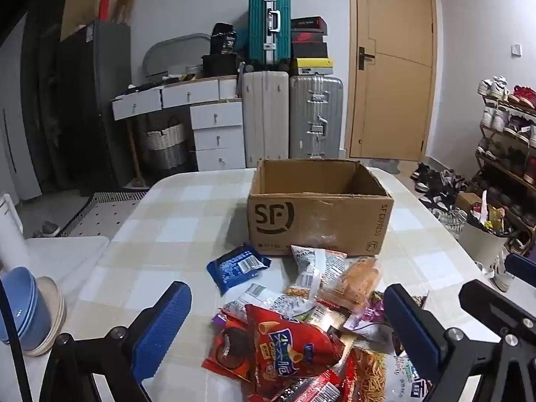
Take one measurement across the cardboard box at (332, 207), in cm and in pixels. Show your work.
True size ≈ 19.7 cm
Opposite edges: (247, 207), (392, 207)
Size in pixels = 392 - 247 = 145 px
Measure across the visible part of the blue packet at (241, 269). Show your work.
True size ≈ 4.6 cm
Opposite edges: (231, 251), (247, 280)
Size in pixels = √((247 - 231)² + (280 - 251)²) = 33 px
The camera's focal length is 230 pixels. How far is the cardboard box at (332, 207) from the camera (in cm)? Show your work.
Depth = focal length · true size / size in pixels = 230 · 19.7 / 145 = 31.2 cm
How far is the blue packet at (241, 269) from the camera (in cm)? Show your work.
Depth = focal length · true size / size in pixels = 230 · 4.6 / 33 = 32.1 cm
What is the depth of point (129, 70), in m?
1.48
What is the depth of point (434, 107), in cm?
196.7
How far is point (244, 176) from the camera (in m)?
0.61
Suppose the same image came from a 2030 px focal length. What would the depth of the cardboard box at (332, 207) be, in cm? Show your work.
Depth = focal length · true size / size in pixels = 2030 · 19.7 / 145 = 275.8 cm
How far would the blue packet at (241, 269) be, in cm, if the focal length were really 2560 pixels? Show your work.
Depth = focal length · true size / size in pixels = 2560 · 4.6 / 33 = 356.8 cm
